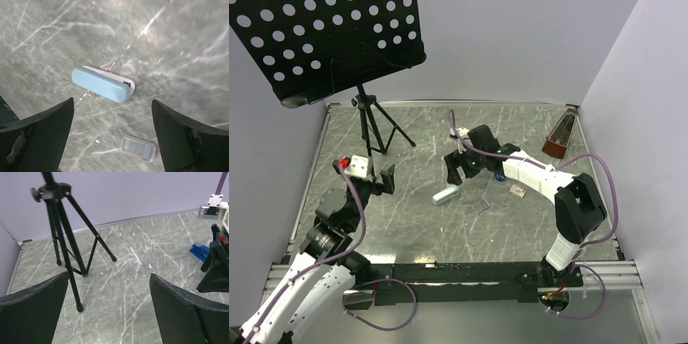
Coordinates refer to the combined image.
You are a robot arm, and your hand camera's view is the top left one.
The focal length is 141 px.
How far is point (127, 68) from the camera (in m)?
0.247
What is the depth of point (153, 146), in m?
0.248
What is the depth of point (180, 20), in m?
0.212
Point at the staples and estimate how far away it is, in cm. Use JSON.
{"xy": [138, 147], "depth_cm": 25.2}
